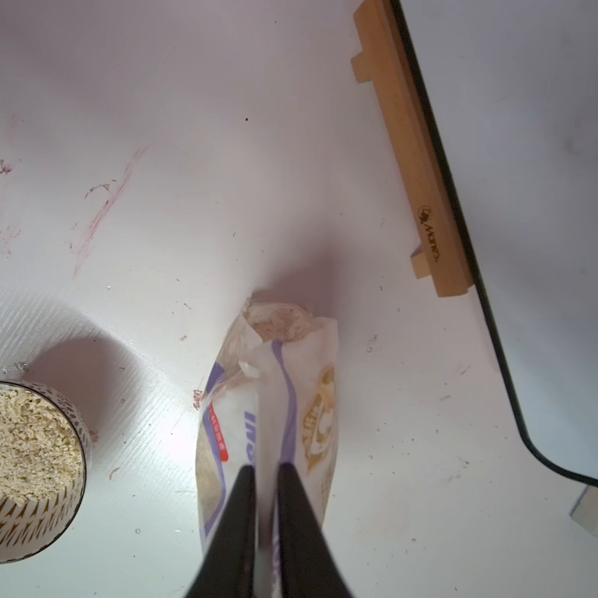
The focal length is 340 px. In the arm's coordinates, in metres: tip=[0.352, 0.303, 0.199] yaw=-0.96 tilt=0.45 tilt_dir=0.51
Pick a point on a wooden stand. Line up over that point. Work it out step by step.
Wooden stand: at (379, 65)
Where the gripper would land: (253, 354)
Offset right in the picture ≈ 0.080 m
Offset up in the picture ≈ 0.188 m
Picture right, in the arm's axes = (cos(yaw), sin(yaw)) = (cos(-0.96), sin(-0.96)) = (0.574, -0.819)
Picture up, in the arm's axes = (-sin(yaw), cos(yaw)) = (0.819, 0.574)
Move = offset right × picture right + offset up × picture up = 0.080 × (0.574, -0.819) + 0.188 × (0.819, 0.574) = (0.200, 0.042) m
Target = tip + move = (0.352, 0.303) + (0.200, 0.042) = (0.552, 0.345) m
Distance to move = √(0.200² + 0.042²) = 0.204 m
Lined up before the move (within 0.02 m)? 0.204 ≥ 0.02, so no
